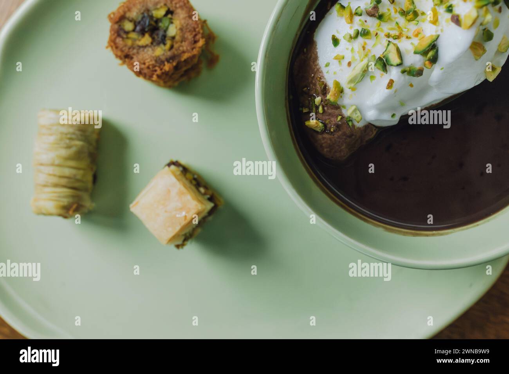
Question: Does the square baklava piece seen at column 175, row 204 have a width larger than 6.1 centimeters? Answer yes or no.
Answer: no

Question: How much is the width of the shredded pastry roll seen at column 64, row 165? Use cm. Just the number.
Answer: 2.6

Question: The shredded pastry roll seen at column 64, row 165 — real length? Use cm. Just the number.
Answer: 4.5

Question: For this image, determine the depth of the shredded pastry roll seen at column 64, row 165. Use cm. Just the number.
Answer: 28.1

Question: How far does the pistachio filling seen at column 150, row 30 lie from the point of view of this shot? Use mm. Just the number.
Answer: 271

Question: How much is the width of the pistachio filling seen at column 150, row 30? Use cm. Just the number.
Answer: 2.4

